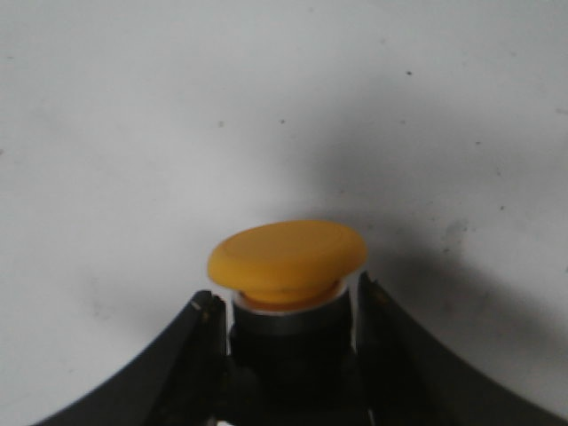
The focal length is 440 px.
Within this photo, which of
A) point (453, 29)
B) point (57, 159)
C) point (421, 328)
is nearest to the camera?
point (421, 328)

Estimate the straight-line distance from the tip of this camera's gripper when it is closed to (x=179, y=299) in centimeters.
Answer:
6.0

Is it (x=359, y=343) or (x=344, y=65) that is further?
(x=344, y=65)

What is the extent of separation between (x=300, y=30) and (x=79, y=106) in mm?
82

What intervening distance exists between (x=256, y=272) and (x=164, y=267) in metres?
0.080

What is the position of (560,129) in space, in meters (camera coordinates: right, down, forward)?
(0.087, -0.023, 0.137)

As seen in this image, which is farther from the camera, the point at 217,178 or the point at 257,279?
the point at 217,178

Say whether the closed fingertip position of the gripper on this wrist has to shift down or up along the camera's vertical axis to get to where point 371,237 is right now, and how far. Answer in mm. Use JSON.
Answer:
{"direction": "up", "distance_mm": 20}

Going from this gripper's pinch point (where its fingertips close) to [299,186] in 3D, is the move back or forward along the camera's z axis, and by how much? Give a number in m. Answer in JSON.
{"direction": "forward", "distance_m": 0.034}

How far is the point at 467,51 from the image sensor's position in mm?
138

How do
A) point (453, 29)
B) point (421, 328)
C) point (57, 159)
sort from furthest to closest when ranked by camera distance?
point (57, 159) > point (453, 29) > point (421, 328)

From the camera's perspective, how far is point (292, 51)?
14.4cm

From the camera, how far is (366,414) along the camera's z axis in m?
0.063

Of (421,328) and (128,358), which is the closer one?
(421,328)

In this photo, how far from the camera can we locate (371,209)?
0.148 metres

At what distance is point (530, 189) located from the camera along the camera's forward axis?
0.462 ft

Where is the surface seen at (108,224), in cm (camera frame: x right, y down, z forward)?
(-6.3, 0.8, 16.0)

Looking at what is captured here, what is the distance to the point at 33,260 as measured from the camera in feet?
0.546

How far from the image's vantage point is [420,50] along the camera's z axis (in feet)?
0.458

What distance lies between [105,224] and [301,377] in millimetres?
103

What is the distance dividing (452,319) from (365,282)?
58 millimetres

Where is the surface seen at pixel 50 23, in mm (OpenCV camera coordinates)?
(-80, -62, 153)

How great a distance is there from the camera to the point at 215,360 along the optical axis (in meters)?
0.080

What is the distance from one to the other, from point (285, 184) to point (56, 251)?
90 mm

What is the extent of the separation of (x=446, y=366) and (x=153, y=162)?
0.385 feet

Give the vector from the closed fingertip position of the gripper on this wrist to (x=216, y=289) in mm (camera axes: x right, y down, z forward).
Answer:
(-26, -1, 41)

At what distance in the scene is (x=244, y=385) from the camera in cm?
8.5
